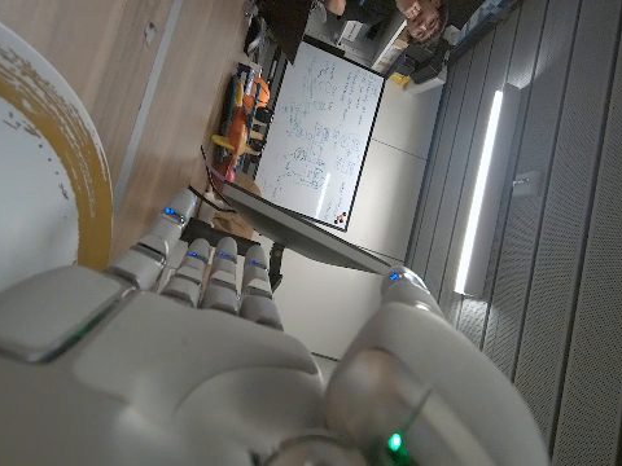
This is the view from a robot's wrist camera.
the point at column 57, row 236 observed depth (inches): 5
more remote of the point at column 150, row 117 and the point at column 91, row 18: point at column 150, row 117
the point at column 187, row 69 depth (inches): 9
